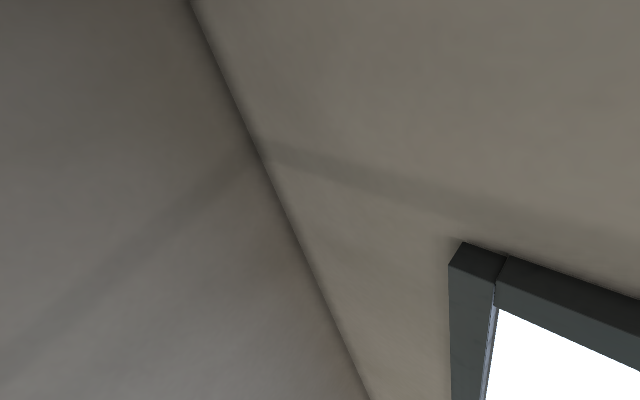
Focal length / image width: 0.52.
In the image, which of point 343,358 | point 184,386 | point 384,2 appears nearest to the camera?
point 384,2

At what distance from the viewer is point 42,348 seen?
0.425m

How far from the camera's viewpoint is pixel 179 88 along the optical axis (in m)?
0.460

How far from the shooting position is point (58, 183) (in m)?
0.389

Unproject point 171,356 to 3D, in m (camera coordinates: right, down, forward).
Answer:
(-0.250, 0.263, 0.575)

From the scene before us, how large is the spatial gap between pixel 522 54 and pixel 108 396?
0.660 metres

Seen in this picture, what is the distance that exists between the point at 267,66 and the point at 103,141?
21.7cm

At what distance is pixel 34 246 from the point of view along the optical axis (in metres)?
0.389

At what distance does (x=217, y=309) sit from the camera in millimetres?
622

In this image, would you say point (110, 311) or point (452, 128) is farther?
point (110, 311)

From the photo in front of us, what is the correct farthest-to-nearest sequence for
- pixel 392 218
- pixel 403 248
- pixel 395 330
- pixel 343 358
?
1. pixel 343 358
2. pixel 395 330
3. pixel 403 248
4. pixel 392 218

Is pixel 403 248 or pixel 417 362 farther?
pixel 417 362

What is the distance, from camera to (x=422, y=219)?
0.420 meters

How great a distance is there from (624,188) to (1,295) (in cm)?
60.0

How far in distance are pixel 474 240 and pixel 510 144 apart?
0.138 meters

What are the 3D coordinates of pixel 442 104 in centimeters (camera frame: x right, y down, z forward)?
(10.7, -8.4, 30.0)

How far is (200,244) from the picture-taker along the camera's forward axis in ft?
1.821

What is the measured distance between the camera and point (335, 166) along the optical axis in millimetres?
467

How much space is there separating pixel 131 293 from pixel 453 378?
0.528 m

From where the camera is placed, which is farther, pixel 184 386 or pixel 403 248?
pixel 184 386

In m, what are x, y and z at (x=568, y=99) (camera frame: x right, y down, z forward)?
(0.170, -0.069, 0.235)

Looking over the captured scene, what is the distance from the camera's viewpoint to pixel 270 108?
1.565 feet

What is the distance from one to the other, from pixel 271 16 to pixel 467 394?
2.110ft
